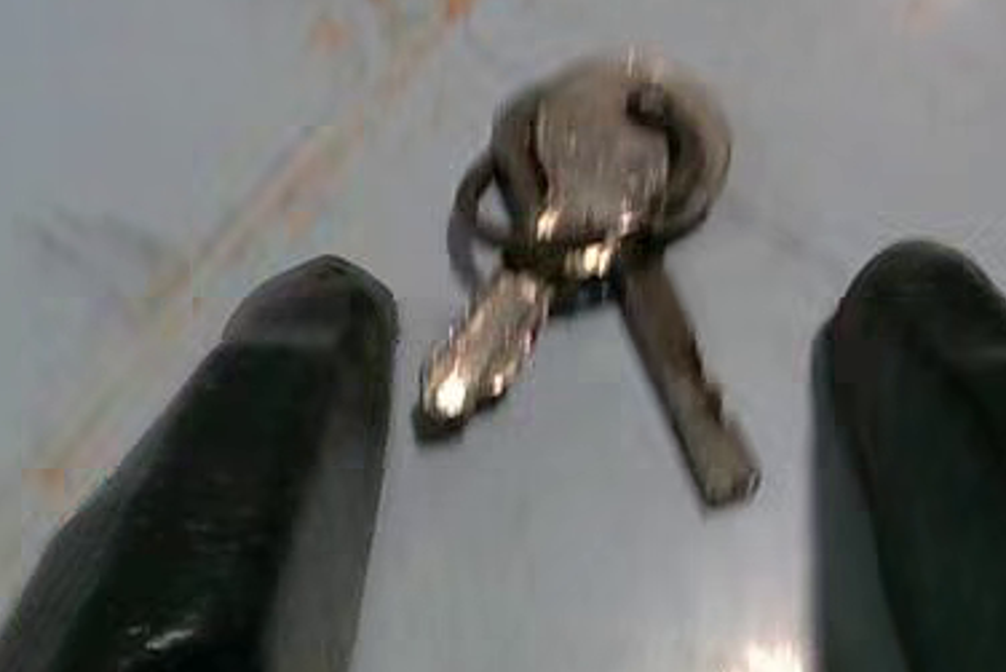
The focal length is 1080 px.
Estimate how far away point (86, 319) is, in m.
0.109
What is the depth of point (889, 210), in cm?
11.5
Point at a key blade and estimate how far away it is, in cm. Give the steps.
Pixel: (715, 448)
Opposite edges: (632, 259), (737, 502)
Apparent size = sqrt((737 - 632)^2 + (502 - 259)^2) = 265 px
Real size: about 2.6 cm
Distance = focal length * real size / apparent size = 1080 * 2.6 / 265 = 10.6 cm
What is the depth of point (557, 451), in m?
0.100
